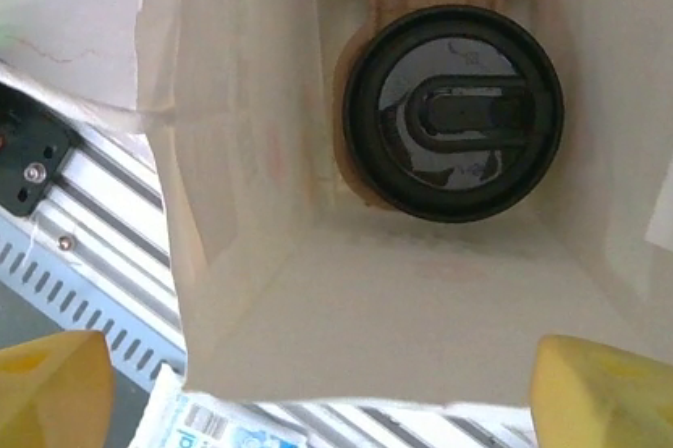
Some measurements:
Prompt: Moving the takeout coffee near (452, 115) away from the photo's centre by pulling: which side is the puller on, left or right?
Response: right

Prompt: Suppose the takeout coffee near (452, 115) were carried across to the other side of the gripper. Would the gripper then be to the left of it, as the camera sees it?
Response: no

